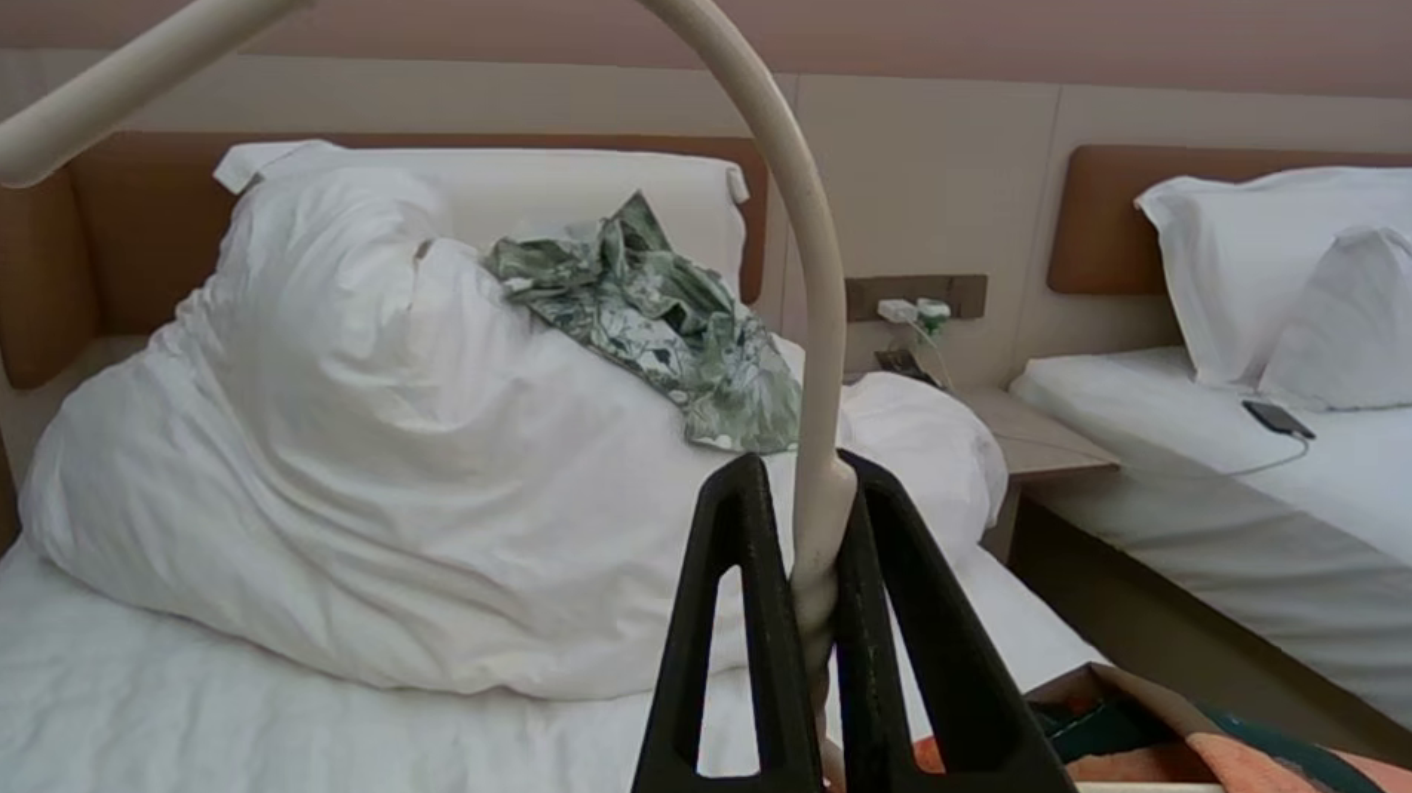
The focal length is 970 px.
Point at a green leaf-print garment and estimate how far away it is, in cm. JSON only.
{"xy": [653, 314], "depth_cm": 96.9}
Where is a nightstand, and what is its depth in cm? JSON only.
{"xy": [1040, 451], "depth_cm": 175.7}
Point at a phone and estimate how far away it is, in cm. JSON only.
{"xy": [1276, 417], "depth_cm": 170.0}
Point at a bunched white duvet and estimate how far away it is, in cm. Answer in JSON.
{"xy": [358, 473], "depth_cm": 90.7}
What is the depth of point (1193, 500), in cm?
160.5
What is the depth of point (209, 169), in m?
1.385
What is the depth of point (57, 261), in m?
1.291
